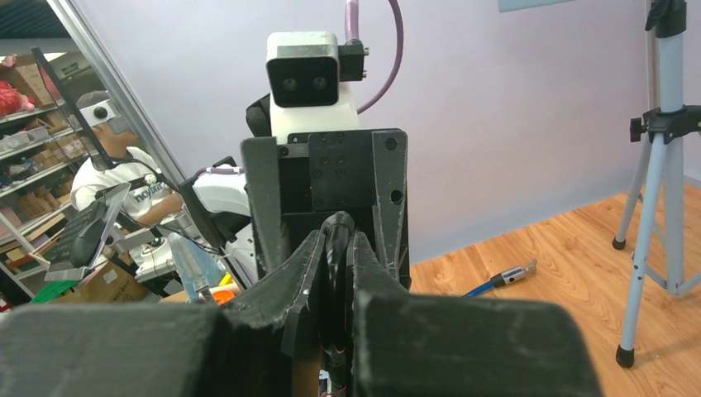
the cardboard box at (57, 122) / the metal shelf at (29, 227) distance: 123.1 cm.
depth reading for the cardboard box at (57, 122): 394.5 cm.
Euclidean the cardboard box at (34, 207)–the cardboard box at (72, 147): 76.2 cm.
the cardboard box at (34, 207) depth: 364.3 cm.
